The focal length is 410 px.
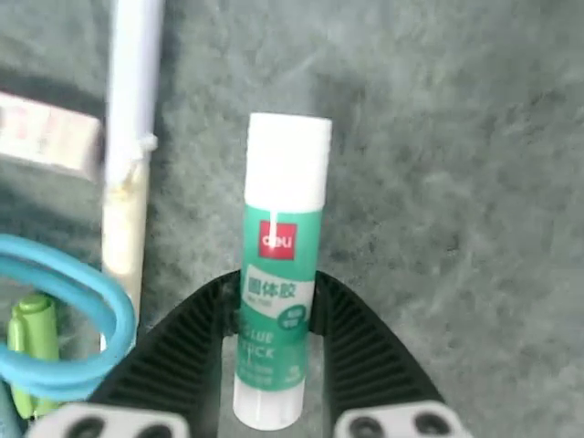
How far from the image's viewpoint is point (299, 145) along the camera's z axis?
0.10m

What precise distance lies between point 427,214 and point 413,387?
77 millimetres

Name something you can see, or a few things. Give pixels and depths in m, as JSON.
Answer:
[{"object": "glue stick", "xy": [277, 274], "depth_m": 0.113}, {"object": "white pen", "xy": [128, 137], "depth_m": 0.128}]

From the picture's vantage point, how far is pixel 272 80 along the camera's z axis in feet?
0.44

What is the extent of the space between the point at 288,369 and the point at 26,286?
0.318 feet

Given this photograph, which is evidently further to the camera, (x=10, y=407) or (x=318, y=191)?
(x=10, y=407)

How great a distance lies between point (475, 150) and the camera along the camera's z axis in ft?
0.47

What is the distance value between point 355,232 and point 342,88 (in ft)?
0.16

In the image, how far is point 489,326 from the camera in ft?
0.53

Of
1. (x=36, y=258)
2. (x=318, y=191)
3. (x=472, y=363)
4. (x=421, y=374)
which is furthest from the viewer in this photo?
(x=472, y=363)

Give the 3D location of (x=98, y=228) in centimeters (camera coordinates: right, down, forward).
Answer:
(-6.9, 0.3, 14.2)

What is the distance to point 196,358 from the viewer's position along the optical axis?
9.4 centimetres

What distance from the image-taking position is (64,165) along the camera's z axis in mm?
122

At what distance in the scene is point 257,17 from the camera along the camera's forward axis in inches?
5.15

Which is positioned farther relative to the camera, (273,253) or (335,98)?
(335,98)

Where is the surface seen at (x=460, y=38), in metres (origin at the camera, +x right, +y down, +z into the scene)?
(0.053, -0.060, 0.136)

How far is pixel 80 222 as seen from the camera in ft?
0.46

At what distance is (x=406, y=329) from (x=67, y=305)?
12.4 cm
